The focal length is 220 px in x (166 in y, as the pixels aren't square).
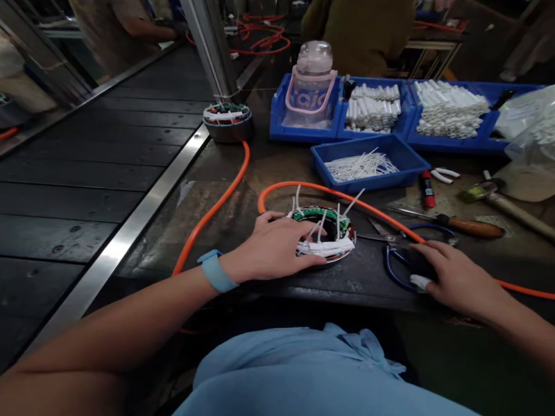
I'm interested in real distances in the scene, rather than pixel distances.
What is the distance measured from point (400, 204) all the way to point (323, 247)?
0.245 m

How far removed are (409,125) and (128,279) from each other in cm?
67.6

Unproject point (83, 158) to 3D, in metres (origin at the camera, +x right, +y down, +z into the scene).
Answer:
(-0.472, -0.160, 0.584)

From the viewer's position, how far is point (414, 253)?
1.140 ft

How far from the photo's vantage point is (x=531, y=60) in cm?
175.7

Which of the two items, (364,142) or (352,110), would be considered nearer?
(364,142)

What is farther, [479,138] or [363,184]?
[479,138]

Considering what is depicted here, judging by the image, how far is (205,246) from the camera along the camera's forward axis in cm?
38.5

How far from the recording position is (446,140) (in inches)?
18.69

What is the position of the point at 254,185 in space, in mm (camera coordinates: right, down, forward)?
(-47, -61, 477)

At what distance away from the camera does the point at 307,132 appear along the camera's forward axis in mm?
524

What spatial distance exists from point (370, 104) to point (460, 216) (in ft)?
1.272

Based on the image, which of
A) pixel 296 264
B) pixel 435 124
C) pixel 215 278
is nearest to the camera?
pixel 215 278

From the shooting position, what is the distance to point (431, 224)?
367 mm

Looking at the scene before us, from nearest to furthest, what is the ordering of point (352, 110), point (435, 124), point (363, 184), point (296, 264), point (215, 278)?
point (215, 278)
point (296, 264)
point (363, 184)
point (435, 124)
point (352, 110)

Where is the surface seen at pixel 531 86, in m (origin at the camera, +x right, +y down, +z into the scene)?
(0.600, -0.380, 0.490)

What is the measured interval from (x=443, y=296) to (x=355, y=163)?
0.360m

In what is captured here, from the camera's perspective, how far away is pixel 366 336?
35.9 centimetres

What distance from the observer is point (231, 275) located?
0.731ft

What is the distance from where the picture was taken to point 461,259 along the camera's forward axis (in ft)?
0.904

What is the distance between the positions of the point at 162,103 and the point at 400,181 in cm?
80.2

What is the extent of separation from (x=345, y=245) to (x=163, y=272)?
11.64 inches

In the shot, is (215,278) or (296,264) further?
(296,264)
